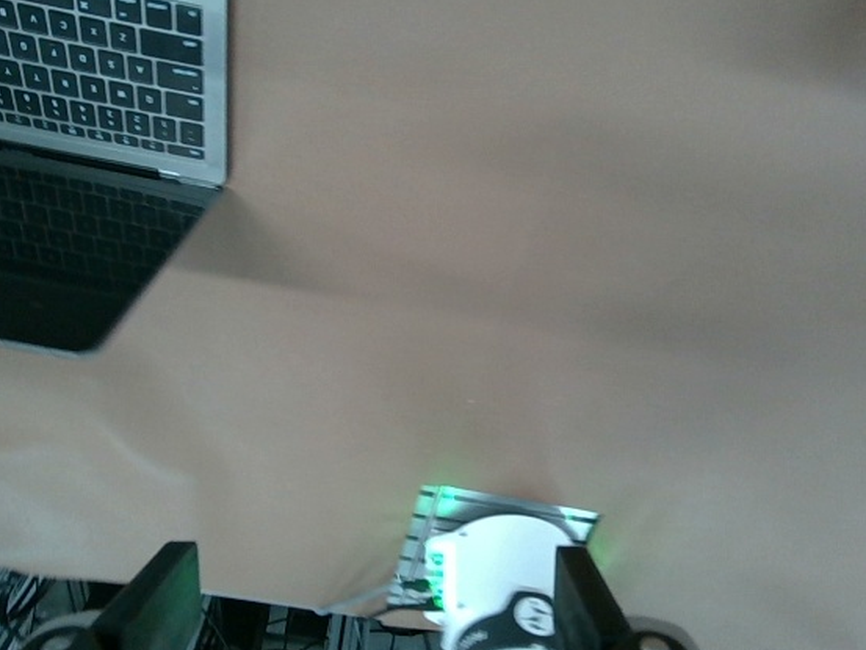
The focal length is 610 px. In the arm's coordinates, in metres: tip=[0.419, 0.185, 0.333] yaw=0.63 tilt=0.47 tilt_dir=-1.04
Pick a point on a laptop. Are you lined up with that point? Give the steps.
Laptop: at (71, 75)
Spot straight below the gripper: (423, 169)
Error right in the picture ≈ -0.239 m
Error up in the picture ≈ 0.066 m
Picture right, in the arm's axes = (cos(yaw), sin(yaw)) = (cos(0.63), sin(0.63)) = (0.808, 0.589)
Picture up, in the arm's axes = (-sin(yaw), cos(yaw)) = (-0.589, 0.808)
Move = error right × picture right + error up × picture up = -0.239 × (0.808, 0.589) + 0.066 × (-0.589, 0.808) = (-0.232, -0.087) m
New position = tip + move = (0.419, 0.185) + (-0.232, -0.087) = (0.187, 0.098) m
Distance to move = √((-0.232)² + (-0.087)²) = 0.248 m
Lined up (within 0.02 m)? 0.248 ≥ 0.02, so no
